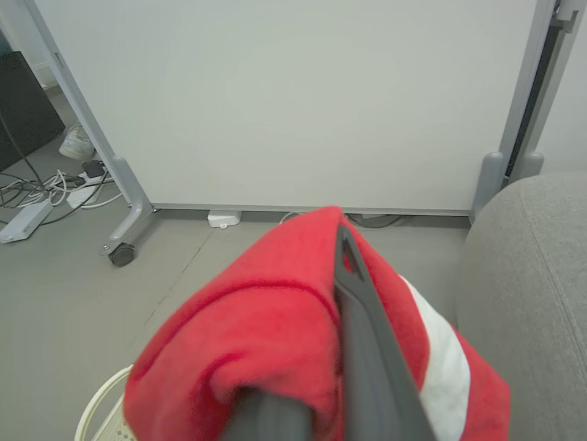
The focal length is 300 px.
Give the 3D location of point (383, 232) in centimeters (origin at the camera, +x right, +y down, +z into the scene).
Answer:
(24.8, 3.3, 80.3)

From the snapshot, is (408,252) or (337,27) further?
(408,252)

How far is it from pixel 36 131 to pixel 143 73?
1391 mm

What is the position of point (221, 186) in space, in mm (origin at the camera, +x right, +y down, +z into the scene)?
(-195, -94, 847)

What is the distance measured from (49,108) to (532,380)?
2.264 metres

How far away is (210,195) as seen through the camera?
0.877 m

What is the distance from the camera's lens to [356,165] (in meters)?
0.695

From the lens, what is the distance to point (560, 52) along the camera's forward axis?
1.456 feet

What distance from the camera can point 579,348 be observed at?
0.195 metres

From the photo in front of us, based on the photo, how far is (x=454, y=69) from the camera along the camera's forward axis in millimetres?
511

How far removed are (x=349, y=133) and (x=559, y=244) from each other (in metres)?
0.464

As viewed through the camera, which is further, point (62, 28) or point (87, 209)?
point (87, 209)

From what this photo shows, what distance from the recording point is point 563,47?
1.438 ft

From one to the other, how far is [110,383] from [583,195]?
649 mm

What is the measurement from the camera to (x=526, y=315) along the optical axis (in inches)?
9.84

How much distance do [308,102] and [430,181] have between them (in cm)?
33.5

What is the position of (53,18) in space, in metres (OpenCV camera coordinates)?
(-0.506, -0.425, 0.652)

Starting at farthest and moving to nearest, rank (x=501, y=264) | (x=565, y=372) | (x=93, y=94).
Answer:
1. (x=93, y=94)
2. (x=501, y=264)
3. (x=565, y=372)

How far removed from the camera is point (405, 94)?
0.562 m

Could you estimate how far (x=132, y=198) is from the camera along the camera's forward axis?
935 mm

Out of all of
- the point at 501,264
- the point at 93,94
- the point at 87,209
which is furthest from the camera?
the point at 87,209

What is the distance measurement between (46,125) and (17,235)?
3.117ft
